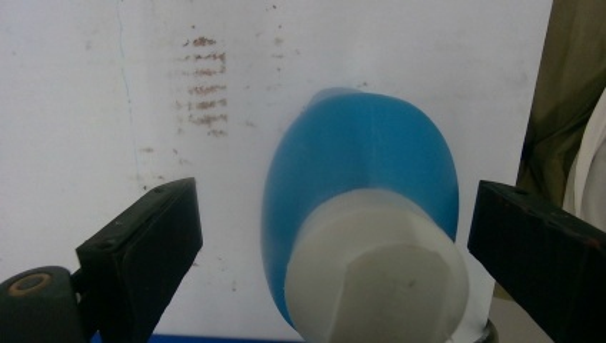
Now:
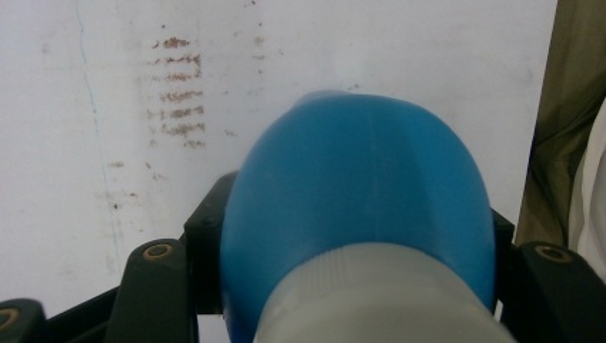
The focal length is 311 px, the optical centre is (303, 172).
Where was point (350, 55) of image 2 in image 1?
[360, 55]
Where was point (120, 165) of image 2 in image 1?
[150, 150]
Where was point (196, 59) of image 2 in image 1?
[221, 56]
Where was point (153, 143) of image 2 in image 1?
[180, 131]
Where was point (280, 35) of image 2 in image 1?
[298, 36]
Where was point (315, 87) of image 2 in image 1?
[327, 84]
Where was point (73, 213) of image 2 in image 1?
[107, 193]
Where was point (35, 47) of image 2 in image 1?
[80, 44]
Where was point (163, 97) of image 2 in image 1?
[191, 90]
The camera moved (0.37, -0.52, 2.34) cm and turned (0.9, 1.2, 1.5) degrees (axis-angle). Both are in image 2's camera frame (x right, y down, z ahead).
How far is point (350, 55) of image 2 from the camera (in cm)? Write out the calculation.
Same point in image 1: (360, 55)
Lens distortion: small
Without the rotation = (360, 55) rotated by (-0.9, -1.2, -1.5) degrees = (350, 60)
Parallax in y = 60 - 55 = 5 px, too small to triangulate
Estimated depth: about 19.9 cm
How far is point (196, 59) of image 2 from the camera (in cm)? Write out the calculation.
Same point in image 1: (221, 56)
Lens distortion: small
Without the rotation = (221, 56) rotated by (-0.9, -1.2, -1.5) degrees = (212, 63)
Parallax in x = 212 - 196 = 16 px
Pixels from centre = 212 - 303 = -91 px
Depth = (focal length * move right - pixels from centre * move ahead) / parallax = (311 * 0.37 - (-91) * 2.34) / 16 = (115.07 - (-212.94)) / 16 = 328.01 / 16 = 20.5 cm
